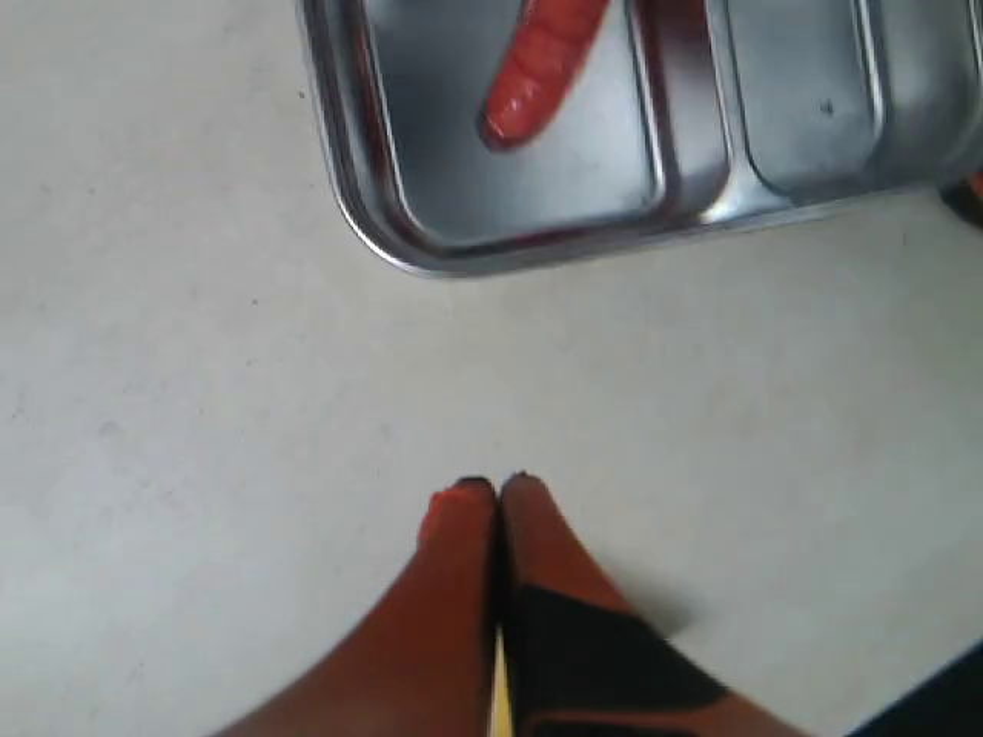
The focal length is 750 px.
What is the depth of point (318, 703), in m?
0.063
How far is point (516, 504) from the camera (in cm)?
10.4
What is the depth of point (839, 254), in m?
0.297
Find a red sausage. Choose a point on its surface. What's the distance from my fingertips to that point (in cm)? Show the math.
Where the fingertips would meet: at (500, 536), depth: about 12.0 cm
Red sausage: at (558, 29), depth: about 26.1 cm
Forward = object depth - fingertip depth = 26.1 - 12.0 = 14.1 cm
Right of the fingertips: about 2.2 cm
Down from the fingertips: about -13.6 cm
Straight-line distance = sqrt(forward^2 + right^2 + down^2) = sqrt(14.1^2 + 2.2^2 + (-13.6)^2) = 19.7 cm
